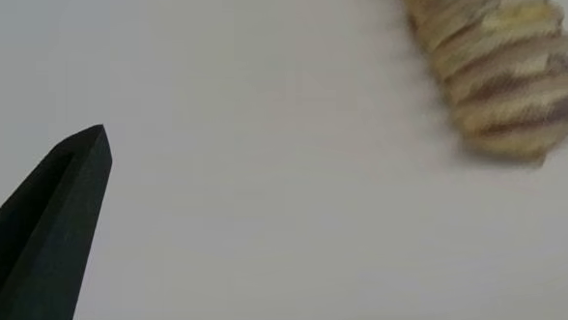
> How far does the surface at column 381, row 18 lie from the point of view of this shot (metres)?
That's 0.336 metres.
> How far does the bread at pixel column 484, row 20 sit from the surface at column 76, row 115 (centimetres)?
~20.9 centimetres
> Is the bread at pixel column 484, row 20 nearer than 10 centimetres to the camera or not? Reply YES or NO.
NO.
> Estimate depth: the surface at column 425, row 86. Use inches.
About 12.7 inches.
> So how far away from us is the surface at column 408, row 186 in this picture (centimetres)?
It's roughly 30.8 centimetres from the lens.
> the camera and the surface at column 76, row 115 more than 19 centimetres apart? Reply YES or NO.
YES.
